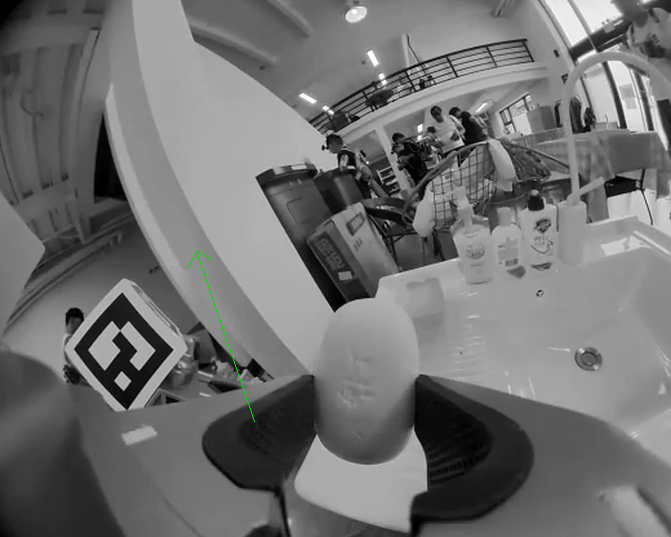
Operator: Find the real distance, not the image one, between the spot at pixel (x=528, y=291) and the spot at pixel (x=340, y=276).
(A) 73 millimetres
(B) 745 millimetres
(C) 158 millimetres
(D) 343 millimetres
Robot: (B)
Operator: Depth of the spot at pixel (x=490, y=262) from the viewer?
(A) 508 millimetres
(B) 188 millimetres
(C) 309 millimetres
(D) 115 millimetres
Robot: (C)
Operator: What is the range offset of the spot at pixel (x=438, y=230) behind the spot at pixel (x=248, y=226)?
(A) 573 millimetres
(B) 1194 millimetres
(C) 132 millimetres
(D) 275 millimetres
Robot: (D)
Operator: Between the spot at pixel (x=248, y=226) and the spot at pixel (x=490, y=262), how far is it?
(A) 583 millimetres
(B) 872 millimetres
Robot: (A)
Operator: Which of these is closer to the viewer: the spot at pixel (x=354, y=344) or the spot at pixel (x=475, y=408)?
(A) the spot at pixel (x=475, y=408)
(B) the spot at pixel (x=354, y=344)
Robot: (A)
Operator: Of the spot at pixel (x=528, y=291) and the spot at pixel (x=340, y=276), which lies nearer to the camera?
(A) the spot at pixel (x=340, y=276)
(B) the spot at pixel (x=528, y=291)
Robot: (B)
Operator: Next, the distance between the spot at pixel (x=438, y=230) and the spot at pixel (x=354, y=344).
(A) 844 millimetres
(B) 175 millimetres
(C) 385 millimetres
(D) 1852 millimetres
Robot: (A)
